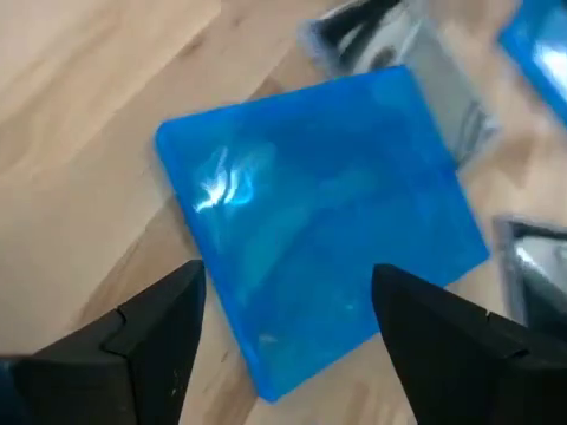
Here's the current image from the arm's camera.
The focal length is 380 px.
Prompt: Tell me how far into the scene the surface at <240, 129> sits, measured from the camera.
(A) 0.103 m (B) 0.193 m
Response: B

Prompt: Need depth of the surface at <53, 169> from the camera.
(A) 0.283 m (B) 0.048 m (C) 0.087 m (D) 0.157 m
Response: D

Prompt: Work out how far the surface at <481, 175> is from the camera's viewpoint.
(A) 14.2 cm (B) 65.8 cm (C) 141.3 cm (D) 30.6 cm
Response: D

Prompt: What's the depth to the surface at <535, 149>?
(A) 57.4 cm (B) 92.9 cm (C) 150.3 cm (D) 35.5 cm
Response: D

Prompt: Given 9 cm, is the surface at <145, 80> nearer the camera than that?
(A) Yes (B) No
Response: B

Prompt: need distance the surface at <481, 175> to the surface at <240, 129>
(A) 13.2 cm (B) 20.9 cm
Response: B

